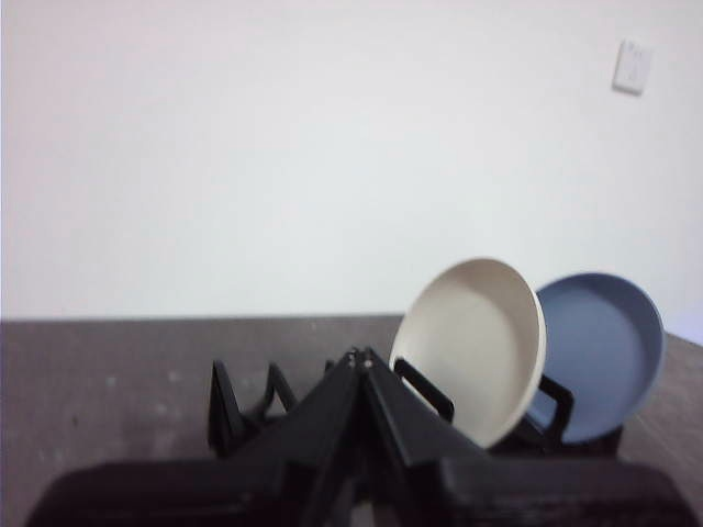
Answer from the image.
Quick one: the cream plate located at column 472, row 346 or the point at column 413, row 214, which is farther out from the camera? Reply in plain English. The more distant is the point at column 413, row 214.
Tell me how far into the scene the point at column 424, row 400 sits, measured from the camera. Answer in cm. A rough figure will do. Reply in plain English. It's roughly 48cm from the lens.
Report the depth value at the point at column 633, row 231. Answer in cm. A rough figure will do. Reply in plain English. Maybe 106cm.
